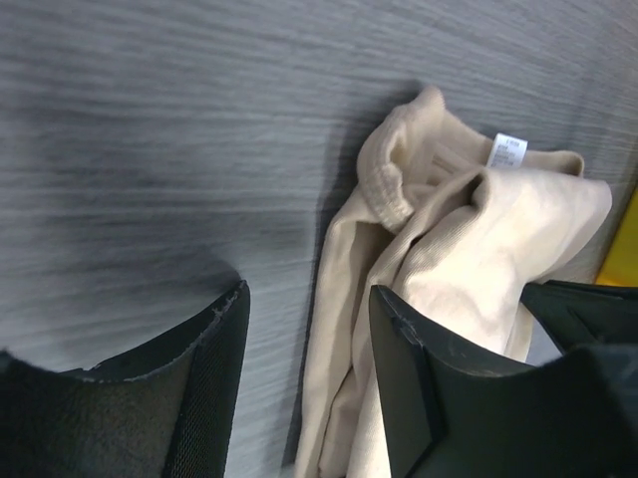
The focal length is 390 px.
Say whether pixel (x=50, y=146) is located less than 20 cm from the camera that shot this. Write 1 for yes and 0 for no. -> 1
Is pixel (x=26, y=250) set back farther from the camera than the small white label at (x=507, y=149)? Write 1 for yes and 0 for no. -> 0
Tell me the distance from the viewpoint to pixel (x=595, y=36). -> Roughly 24.1 cm.
